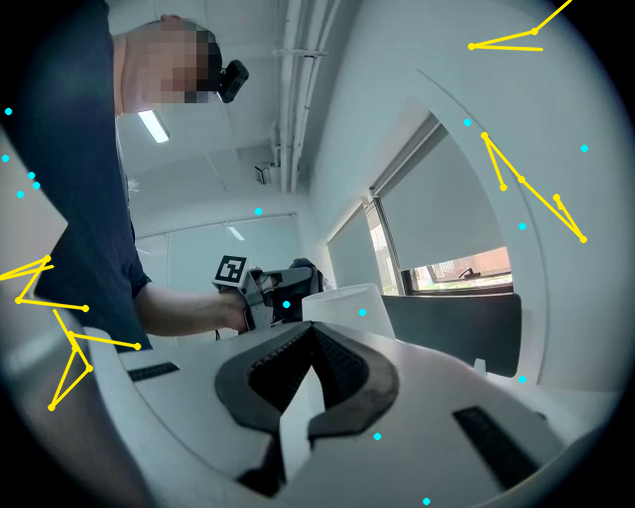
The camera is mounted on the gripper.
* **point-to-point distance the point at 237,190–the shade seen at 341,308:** 3.21m.
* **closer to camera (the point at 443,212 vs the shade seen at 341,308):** The shade seen at 341,308.
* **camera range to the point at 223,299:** 0.23m.
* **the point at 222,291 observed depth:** 0.25m.
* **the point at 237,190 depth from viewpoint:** 2.65m.
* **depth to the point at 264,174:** 2.64m.
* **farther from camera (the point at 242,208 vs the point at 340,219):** The point at 242,208.
